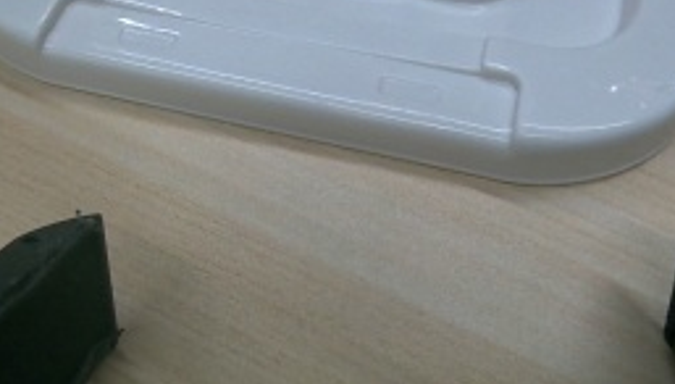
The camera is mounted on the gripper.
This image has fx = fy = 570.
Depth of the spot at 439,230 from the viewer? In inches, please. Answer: Its depth is about 4.2 inches.
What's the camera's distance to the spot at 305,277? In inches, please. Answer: Roughly 4.0 inches.
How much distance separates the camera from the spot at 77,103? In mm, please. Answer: Roughly 120 millimeters.
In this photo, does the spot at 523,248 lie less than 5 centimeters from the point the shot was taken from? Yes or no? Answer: No.
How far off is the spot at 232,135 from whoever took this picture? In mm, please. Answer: It's about 116 millimeters away.
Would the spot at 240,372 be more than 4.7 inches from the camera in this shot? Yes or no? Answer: No.
